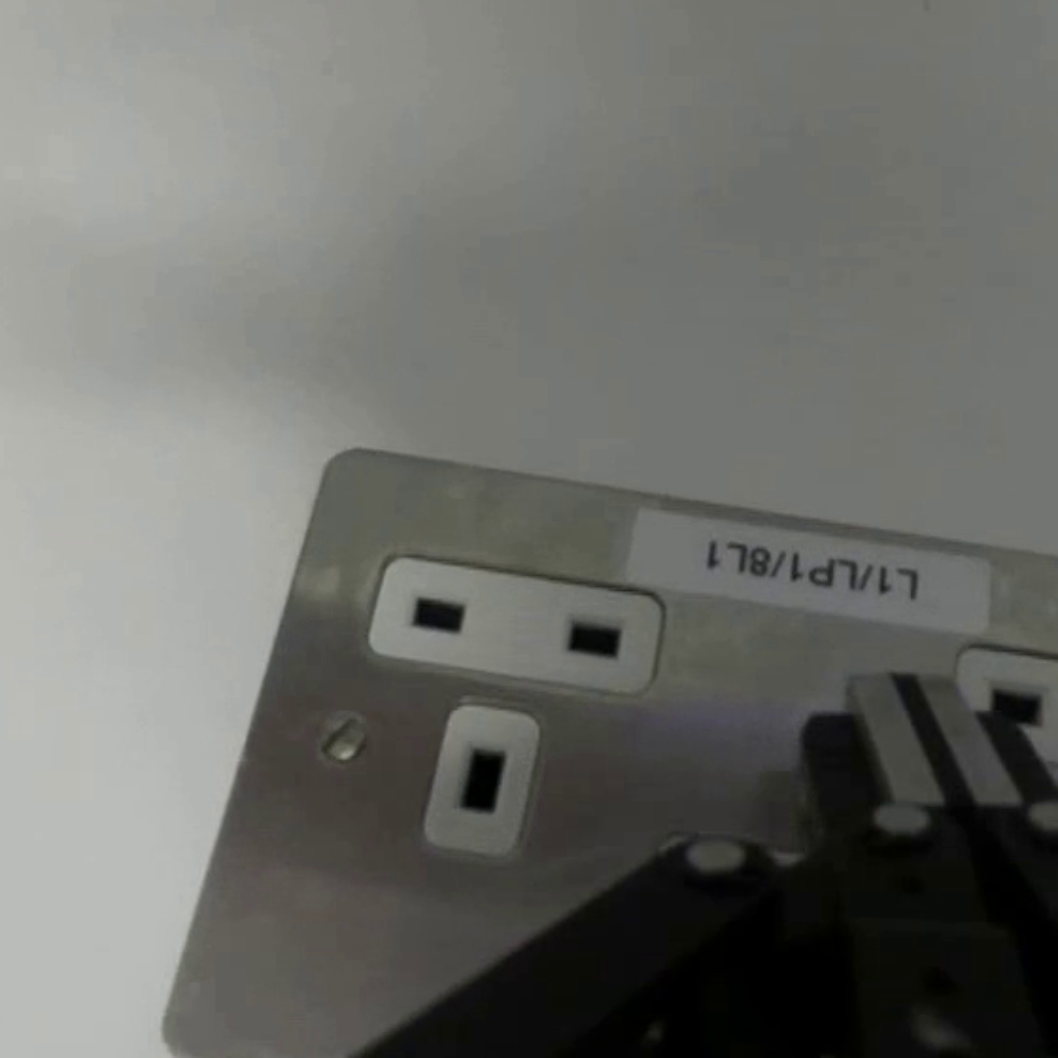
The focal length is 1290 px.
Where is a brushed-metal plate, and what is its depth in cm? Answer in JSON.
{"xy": [344, 922], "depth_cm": 16.5}
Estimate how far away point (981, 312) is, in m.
0.20
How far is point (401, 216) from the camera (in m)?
0.21
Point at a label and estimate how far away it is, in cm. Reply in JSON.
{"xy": [732, 560], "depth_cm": 18.4}
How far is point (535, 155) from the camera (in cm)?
21.3
